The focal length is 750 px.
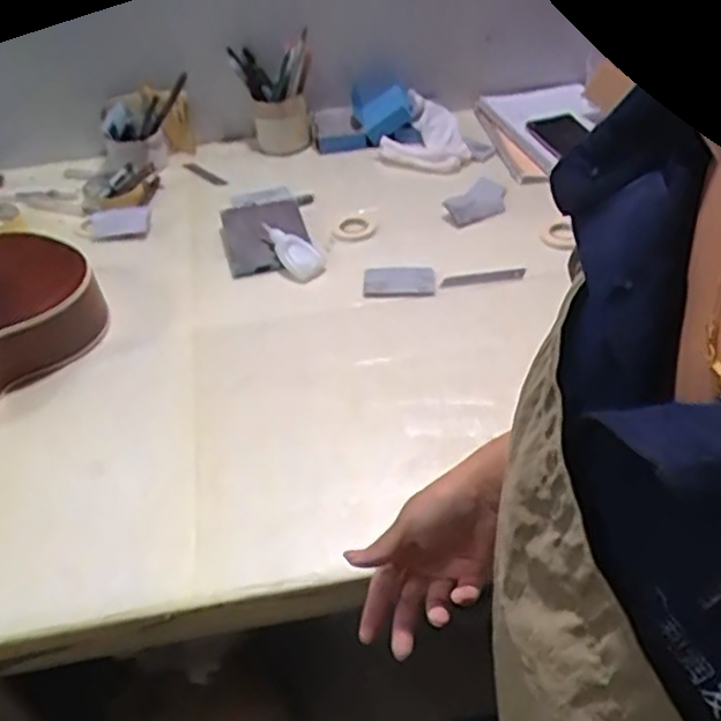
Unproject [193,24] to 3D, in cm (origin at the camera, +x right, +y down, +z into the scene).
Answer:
(-21.1, -42.4, 94.8)

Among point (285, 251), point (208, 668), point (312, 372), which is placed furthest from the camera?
point (208, 668)

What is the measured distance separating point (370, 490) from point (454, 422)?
0.330ft

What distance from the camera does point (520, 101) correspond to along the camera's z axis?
1.083 metres

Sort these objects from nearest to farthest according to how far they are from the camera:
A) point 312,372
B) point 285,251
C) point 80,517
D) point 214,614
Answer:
point 214,614, point 80,517, point 312,372, point 285,251

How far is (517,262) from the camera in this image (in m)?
0.841

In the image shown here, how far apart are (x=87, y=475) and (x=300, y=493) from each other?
0.651 ft

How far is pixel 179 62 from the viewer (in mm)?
967

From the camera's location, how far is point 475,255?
85.6 cm

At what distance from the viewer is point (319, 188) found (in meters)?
0.967

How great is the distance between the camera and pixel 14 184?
36.39 inches

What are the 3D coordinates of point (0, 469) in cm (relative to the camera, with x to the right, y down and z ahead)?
(-32.5, 9.9, 67.7)

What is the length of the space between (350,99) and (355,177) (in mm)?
126

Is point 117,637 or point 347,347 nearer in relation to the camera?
point 117,637

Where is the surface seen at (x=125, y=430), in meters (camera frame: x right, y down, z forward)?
(-0.225, 0.067, 0.718)

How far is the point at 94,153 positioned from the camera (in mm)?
1001

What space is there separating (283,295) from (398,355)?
0.154m

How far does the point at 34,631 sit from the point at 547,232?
0.662 metres

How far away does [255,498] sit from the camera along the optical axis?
649 mm

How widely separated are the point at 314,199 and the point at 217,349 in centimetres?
26.4

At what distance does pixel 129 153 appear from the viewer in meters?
0.975

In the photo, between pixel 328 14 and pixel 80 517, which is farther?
pixel 328 14

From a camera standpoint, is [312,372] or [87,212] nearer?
[312,372]
